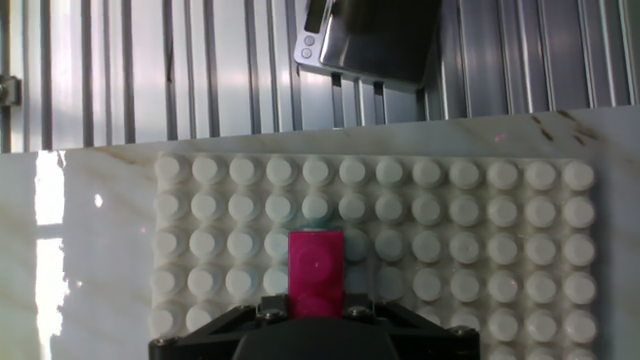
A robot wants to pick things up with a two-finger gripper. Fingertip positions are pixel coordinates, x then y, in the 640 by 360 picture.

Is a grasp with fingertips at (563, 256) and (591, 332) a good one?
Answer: No

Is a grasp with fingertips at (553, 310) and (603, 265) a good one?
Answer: Yes

